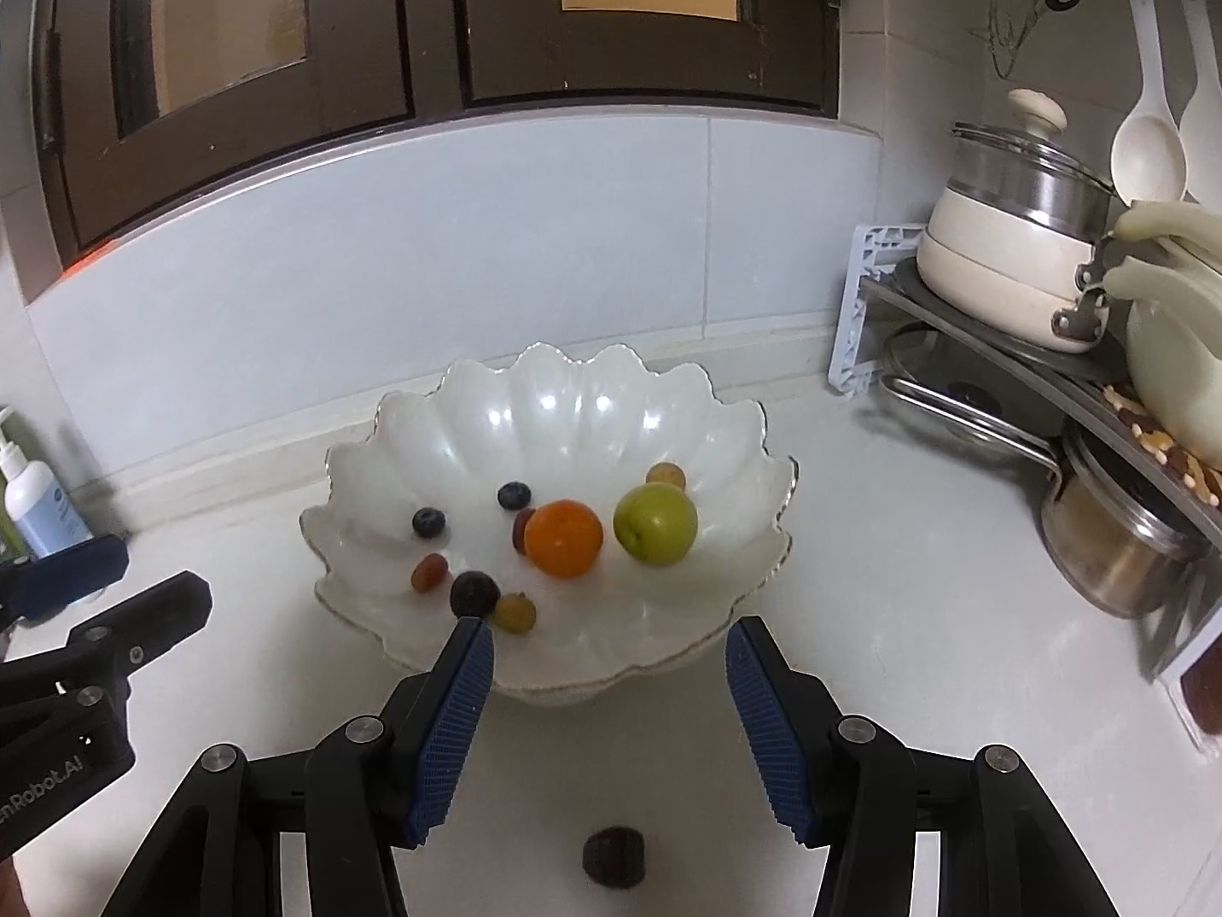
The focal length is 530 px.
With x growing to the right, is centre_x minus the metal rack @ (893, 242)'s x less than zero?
yes
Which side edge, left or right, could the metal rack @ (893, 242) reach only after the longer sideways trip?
left
